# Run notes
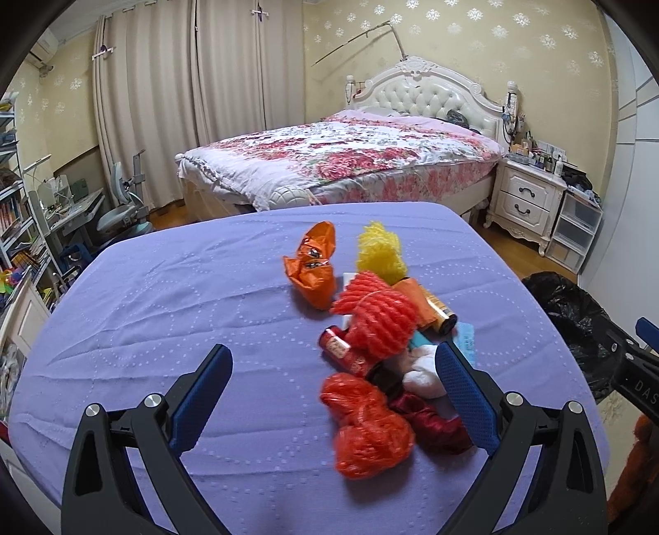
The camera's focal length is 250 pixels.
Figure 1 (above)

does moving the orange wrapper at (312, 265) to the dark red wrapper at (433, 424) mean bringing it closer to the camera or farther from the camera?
Closer

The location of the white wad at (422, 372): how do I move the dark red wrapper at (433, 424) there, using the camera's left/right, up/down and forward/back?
0.4 cm left / 3.1 cm up / 2.0 cm forward

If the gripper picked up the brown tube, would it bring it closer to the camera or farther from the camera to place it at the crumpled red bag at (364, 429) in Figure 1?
Closer

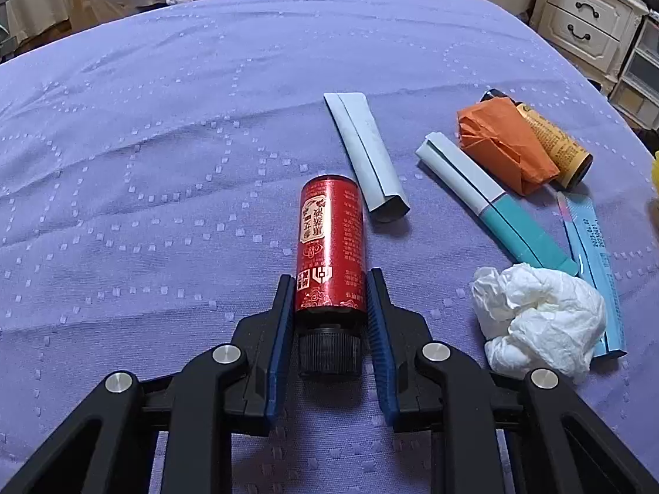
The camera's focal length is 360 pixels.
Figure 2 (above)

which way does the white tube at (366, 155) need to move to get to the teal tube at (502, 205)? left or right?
Right

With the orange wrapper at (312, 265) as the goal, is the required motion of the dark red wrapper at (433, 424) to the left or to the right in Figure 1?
Left

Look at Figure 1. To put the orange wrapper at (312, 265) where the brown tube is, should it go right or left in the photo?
Right

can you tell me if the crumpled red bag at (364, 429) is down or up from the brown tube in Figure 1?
Down

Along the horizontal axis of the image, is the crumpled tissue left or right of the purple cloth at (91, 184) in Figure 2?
Right

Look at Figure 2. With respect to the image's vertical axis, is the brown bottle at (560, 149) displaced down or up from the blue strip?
Up

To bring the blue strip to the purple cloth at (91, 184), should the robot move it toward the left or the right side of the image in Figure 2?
Left

